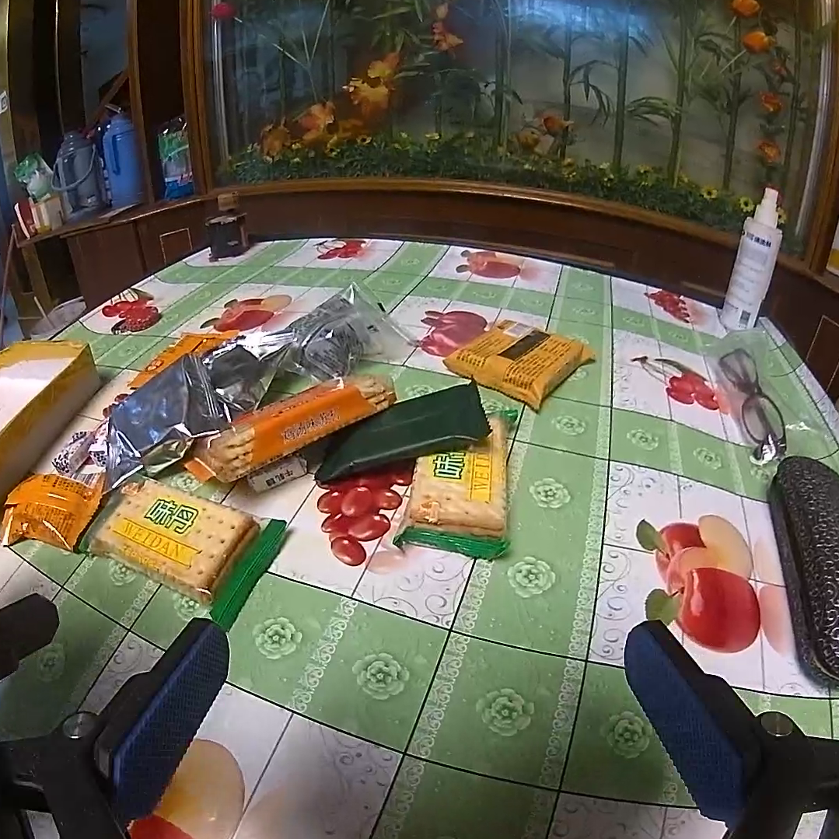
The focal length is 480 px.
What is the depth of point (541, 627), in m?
0.198
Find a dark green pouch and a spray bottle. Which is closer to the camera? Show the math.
Dark green pouch: pixel (443, 421), depth ≈ 24.9 cm
Spray bottle: pixel (759, 242), depth ≈ 35.5 cm
Depths: 24.9 < 35.5
Answer: dark green pouch
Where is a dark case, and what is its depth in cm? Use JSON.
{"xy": [815, 537], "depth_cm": 18.5}
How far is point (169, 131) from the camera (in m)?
1.044
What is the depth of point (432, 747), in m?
0.161
